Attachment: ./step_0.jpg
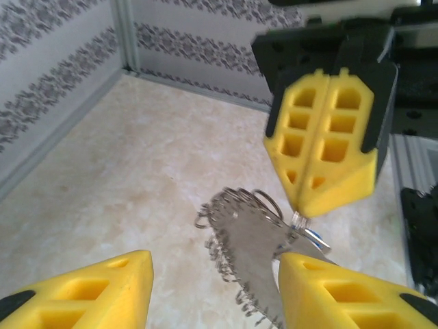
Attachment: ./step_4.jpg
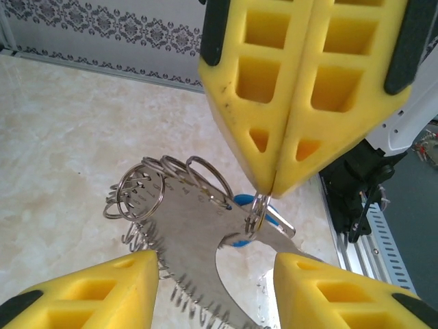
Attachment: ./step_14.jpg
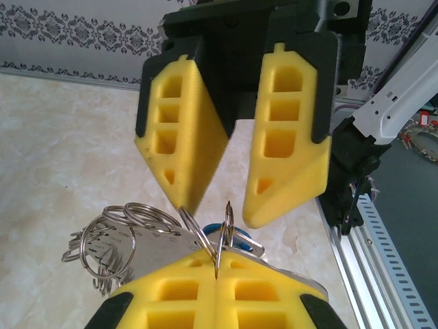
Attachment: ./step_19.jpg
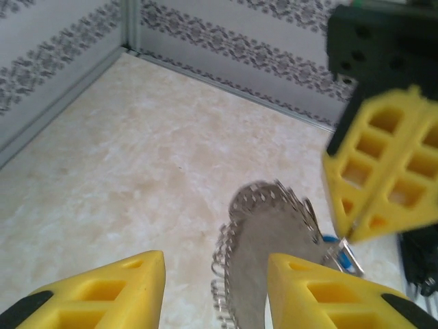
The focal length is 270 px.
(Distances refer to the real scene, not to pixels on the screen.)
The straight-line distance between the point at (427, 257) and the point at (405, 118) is 0.541 meters.
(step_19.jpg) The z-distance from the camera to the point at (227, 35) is 0.673 meters.
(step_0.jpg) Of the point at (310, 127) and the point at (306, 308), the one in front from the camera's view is the point at (306, 308).
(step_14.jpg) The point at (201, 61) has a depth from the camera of 0.118 meters.
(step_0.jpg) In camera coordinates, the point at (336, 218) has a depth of 0.505 meters.
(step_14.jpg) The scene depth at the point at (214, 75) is 0.133 meters.
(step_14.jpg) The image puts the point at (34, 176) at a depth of 0.431 meters.
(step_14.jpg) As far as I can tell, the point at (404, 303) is 0.419 meters from the camera.
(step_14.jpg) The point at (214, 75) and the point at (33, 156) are 0.446 meters apart.
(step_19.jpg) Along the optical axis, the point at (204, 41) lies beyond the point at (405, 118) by 0.601 meters.
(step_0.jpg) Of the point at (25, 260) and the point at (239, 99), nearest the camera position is the point at (25, 260).
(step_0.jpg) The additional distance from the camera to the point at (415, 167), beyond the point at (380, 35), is 0.486 meters.
